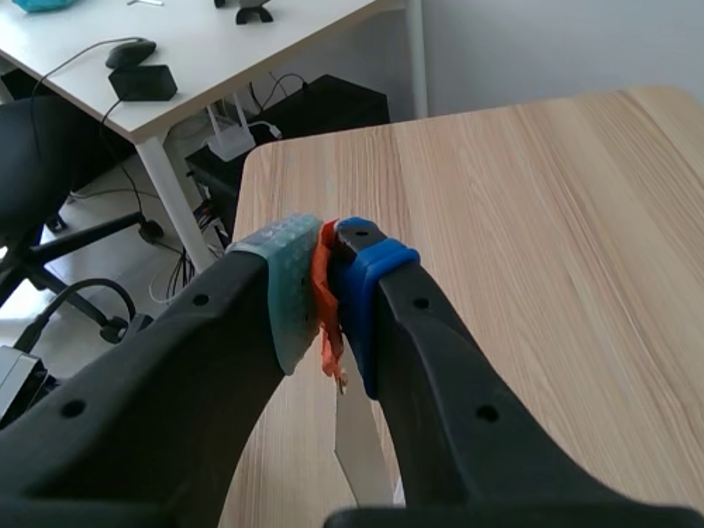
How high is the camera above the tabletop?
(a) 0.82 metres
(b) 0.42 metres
b
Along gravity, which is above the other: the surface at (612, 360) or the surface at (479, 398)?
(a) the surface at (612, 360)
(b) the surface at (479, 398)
b
